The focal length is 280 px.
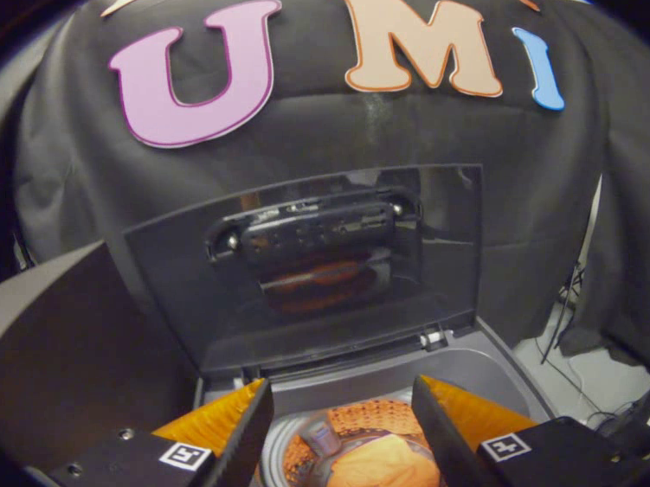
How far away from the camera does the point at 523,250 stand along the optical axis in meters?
0.57

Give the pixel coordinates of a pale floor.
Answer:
[596, 377]

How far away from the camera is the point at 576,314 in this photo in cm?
74.1

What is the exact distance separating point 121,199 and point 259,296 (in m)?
0.36

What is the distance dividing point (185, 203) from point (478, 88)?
56.9cm

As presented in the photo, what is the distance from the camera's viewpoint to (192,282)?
0.26 m

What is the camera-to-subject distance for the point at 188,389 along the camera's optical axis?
0.29m

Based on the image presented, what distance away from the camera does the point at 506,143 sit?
1.477 ft

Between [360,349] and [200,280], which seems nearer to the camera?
[200,280]

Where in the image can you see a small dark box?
(645, 420)

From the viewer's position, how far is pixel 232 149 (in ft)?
1.33

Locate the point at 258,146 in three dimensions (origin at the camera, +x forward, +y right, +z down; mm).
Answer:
(410, -104, -174)

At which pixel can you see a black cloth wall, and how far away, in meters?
(319, 139), 0.415 meters

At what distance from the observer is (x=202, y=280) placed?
0.852 feet

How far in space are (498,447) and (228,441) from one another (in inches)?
3.57

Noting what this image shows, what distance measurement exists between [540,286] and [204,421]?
0.88 m

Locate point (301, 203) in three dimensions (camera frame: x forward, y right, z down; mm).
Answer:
(240, -20, -39)

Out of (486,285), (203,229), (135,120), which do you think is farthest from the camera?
(486,285)

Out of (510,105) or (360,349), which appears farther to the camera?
(510,105)

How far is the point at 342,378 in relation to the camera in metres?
0.28

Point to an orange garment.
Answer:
(385,469)
